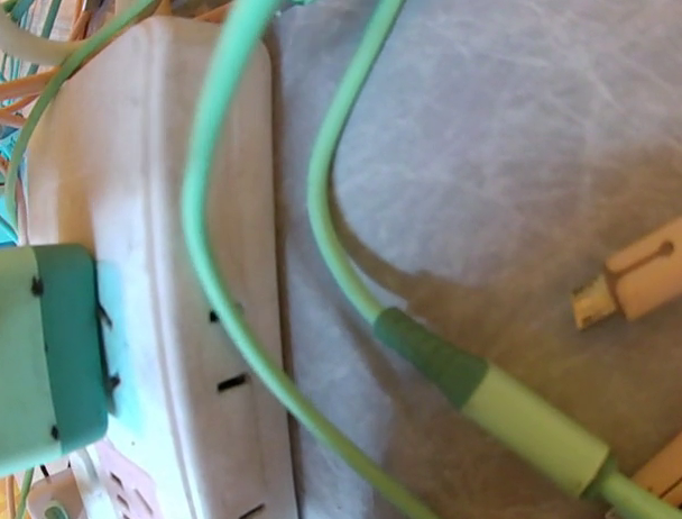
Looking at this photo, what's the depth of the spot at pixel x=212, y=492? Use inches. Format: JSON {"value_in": 3.1}
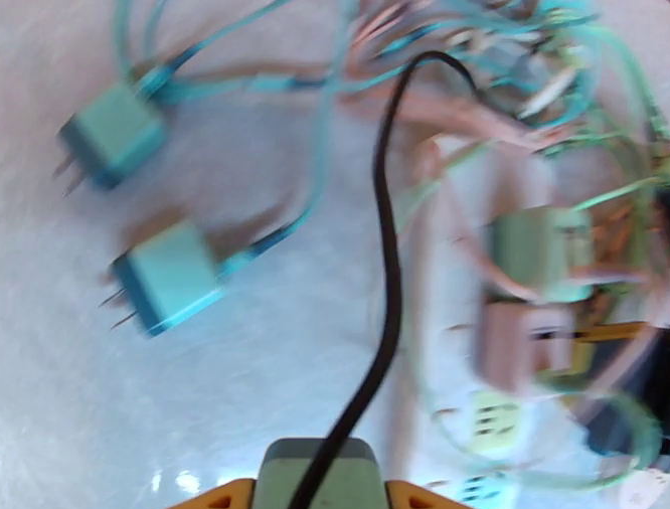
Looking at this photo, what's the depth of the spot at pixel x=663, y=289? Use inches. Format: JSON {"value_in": 10.6}
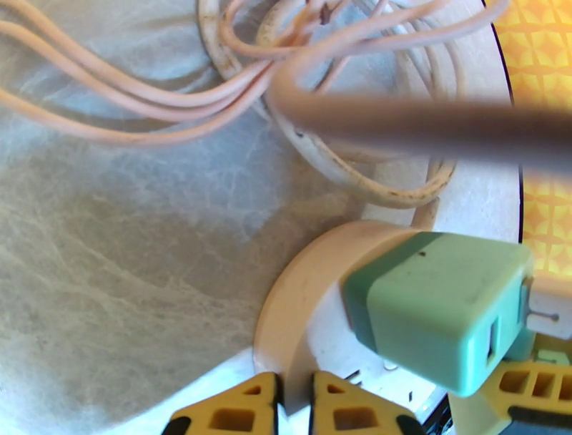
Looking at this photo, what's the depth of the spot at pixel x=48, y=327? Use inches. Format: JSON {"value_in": 2.4}
